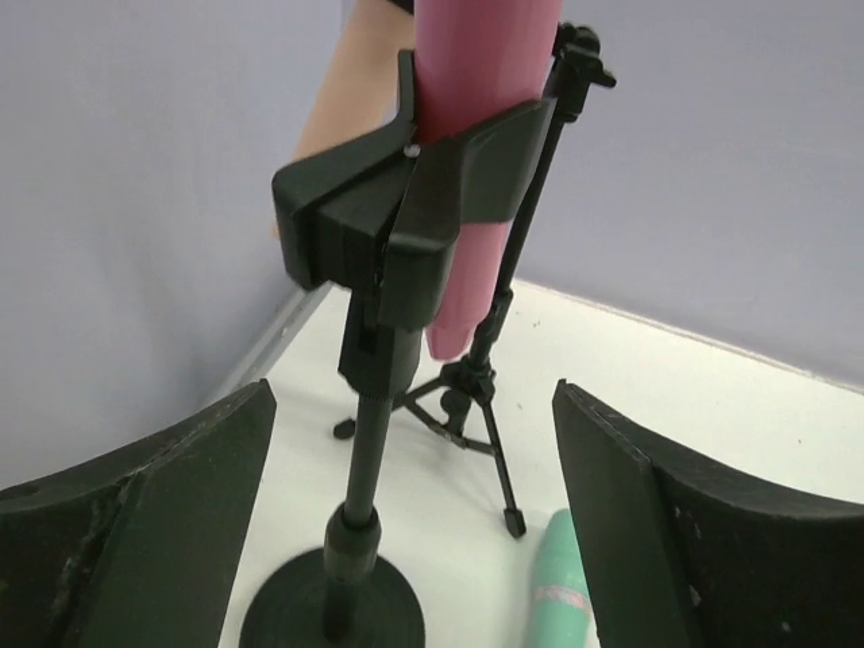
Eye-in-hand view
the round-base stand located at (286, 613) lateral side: Left.
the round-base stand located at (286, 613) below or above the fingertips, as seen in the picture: Below.
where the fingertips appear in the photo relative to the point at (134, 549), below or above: Above.
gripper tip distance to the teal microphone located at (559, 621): 9.8 inches.
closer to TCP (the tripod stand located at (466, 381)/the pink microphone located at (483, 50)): The pink microphone.
